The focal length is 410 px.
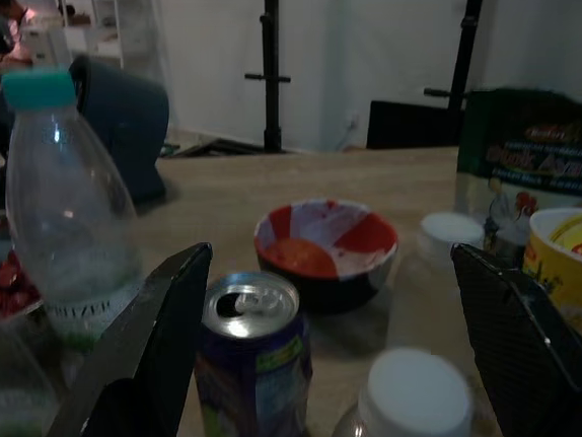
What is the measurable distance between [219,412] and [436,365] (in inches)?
5.15

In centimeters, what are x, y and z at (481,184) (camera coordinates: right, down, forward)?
(19.0, -3.4, 40.1)

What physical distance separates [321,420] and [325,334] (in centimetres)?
7.8

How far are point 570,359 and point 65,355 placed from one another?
11.34 inches

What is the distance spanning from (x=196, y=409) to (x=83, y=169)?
17.3 cm

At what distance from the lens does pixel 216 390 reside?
220mm

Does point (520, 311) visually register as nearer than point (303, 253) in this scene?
Yes

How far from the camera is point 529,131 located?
364mm

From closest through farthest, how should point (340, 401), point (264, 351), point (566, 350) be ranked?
point (566, 350) < point (264, 351) < point (340, 401)

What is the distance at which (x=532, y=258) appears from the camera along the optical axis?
0.296 meters

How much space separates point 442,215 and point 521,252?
7.69 inches

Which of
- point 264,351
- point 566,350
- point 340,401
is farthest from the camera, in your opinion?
point 340,401

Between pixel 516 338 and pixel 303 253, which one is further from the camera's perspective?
pixel 303 253

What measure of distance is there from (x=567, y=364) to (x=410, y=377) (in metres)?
0.095

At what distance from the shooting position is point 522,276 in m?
0.084

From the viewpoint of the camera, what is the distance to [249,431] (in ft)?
0.726

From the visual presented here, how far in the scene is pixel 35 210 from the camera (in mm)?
214

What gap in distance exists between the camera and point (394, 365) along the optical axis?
6.16 inches

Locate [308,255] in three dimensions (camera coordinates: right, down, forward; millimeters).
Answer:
(16, 32, 358)

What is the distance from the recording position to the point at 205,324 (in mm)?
206

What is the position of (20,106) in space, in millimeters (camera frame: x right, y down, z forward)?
(-131, -54, 199)

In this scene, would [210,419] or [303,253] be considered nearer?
[210,419]

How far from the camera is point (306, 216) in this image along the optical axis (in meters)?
0.404
